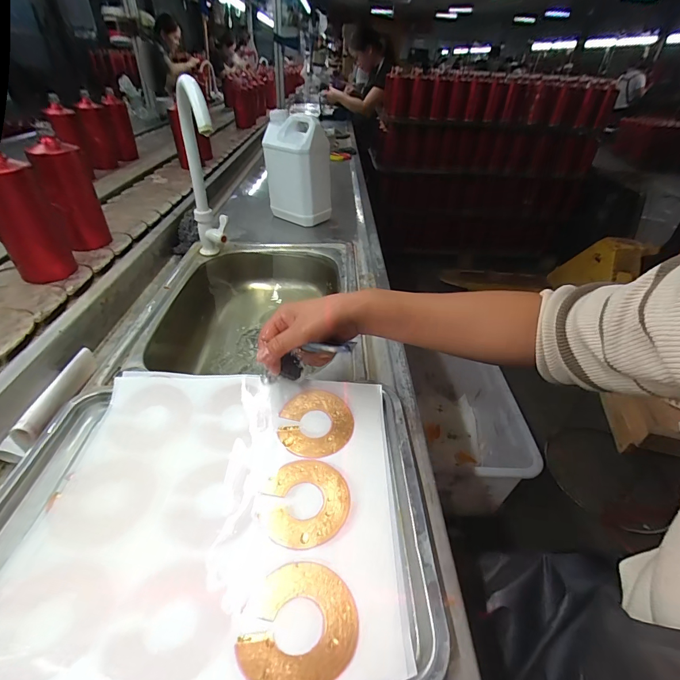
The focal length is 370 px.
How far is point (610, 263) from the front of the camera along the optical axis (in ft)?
5.283

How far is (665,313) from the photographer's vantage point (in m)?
0.236

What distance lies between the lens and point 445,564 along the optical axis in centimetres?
29.6

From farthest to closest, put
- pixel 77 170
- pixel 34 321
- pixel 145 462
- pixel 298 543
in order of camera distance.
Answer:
pixel 77 170, pixel 34 321, pixel 145 462, pixel 298 543

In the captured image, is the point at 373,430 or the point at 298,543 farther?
the point at 373,430

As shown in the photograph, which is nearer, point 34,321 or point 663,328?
point 663,328

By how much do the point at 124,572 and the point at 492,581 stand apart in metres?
0.353

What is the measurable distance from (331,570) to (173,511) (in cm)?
15.3

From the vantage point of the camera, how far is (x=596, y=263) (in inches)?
64.09

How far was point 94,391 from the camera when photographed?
0.442 meters

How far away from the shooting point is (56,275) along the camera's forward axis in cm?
63.1

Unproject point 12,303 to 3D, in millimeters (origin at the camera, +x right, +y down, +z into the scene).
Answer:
(-509, -57, 569)

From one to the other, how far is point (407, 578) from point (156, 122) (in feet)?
7.706

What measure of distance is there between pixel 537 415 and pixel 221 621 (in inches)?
51.43

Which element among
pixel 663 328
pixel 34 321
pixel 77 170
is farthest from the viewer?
pixel 77 170

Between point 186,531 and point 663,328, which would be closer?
point 663,328

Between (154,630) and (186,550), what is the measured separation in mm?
56

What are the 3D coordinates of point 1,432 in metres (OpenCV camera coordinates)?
(-0.387, 0.106, 0.418)

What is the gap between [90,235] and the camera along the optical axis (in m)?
0.738

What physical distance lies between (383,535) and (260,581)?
0.105 meters

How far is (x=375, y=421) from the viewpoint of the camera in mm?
402

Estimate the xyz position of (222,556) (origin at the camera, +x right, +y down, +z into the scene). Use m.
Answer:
(-0.097, 0.179, 0.303)

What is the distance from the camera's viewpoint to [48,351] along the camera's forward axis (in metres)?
0.484
